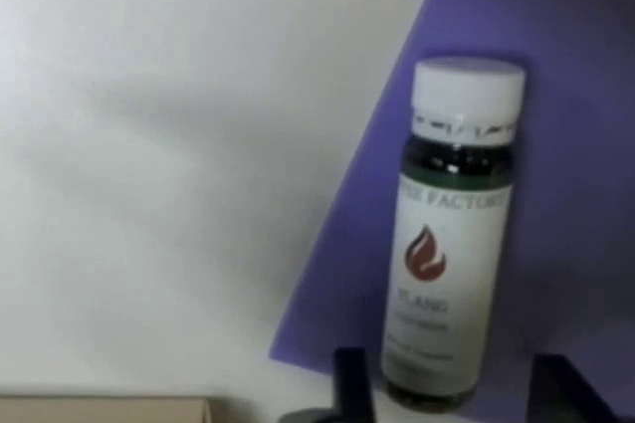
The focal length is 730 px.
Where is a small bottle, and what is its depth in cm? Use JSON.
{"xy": [470, 90], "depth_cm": 14.6}
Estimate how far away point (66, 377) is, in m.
0.186
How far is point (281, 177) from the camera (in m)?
0.165
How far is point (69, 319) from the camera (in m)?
0.178
